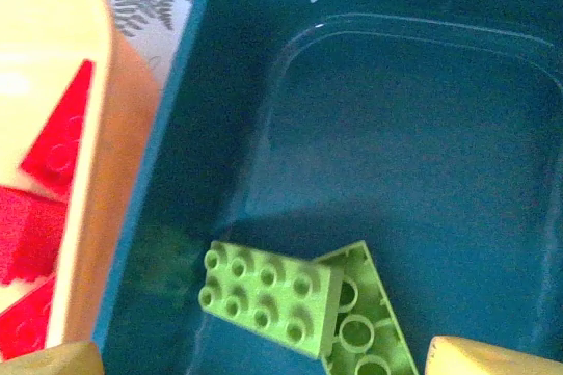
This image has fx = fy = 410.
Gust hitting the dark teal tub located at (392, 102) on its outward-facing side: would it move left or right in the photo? left
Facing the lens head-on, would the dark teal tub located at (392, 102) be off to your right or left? left
